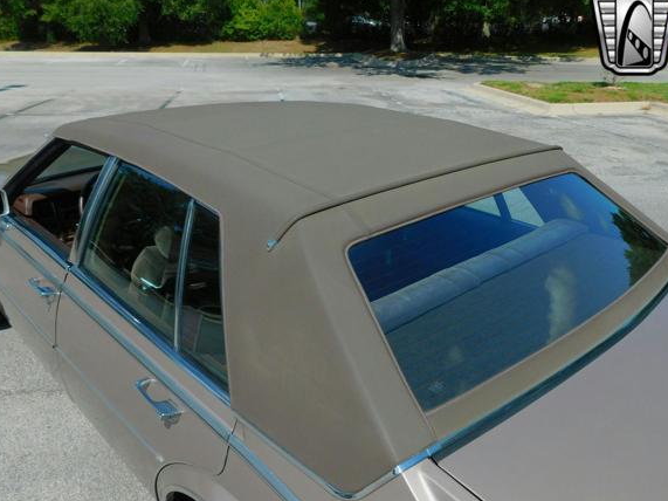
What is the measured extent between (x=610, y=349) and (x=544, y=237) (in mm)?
564

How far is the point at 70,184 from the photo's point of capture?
339 cm

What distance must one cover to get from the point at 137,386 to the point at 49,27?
124 ft

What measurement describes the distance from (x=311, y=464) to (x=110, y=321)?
3.56 ft

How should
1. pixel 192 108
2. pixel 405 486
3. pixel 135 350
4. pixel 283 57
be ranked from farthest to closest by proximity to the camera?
1. pixel 283 57
2. pixel 192 108
3. pixel 135 350
4. pixel 405 486

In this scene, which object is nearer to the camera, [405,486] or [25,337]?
[405,486]

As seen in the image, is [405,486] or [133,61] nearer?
[405,486]

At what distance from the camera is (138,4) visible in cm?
3044

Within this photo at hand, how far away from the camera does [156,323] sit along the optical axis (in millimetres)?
1927

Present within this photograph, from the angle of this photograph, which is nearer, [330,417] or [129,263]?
[330,417]

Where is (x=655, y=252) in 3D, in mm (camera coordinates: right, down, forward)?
(1205, 7, 2201)

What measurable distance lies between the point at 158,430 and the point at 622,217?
1882mm

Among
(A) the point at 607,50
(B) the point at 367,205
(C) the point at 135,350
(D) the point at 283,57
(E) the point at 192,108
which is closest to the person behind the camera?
(B) the point at 367,205

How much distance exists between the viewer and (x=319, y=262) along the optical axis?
55.6 inches

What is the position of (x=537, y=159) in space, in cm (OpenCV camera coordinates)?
(72, -32, 208)

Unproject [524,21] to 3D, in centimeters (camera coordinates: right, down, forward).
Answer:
(1043, -1250, 3218)

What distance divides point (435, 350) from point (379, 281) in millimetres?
254

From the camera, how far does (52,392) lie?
3189 mm

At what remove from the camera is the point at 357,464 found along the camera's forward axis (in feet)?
4.08

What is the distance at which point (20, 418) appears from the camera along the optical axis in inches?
117

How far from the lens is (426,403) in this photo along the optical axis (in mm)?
1364

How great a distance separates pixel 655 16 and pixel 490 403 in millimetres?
20973

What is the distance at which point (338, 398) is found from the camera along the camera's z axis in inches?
50.6
